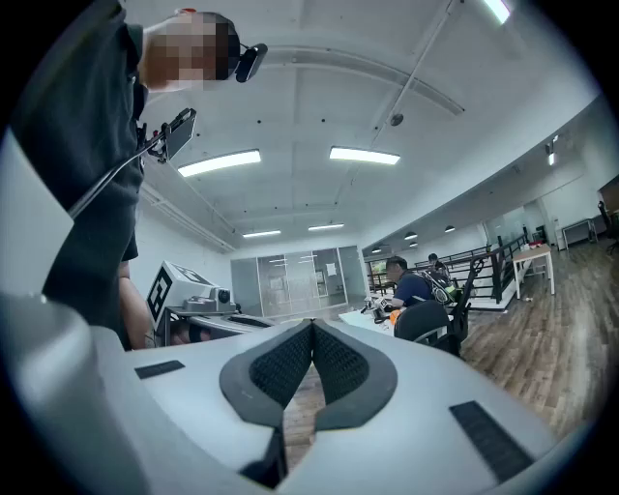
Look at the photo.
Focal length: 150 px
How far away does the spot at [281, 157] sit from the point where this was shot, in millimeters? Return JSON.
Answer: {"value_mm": 2760}
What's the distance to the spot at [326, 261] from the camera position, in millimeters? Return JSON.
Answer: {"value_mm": 5707}
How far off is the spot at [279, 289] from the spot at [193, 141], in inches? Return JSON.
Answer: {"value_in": 194.6}
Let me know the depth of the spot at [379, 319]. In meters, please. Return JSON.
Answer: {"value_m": 1.093}
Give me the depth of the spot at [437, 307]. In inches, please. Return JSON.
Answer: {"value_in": 28.1}
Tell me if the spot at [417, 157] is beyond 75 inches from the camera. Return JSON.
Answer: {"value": true}
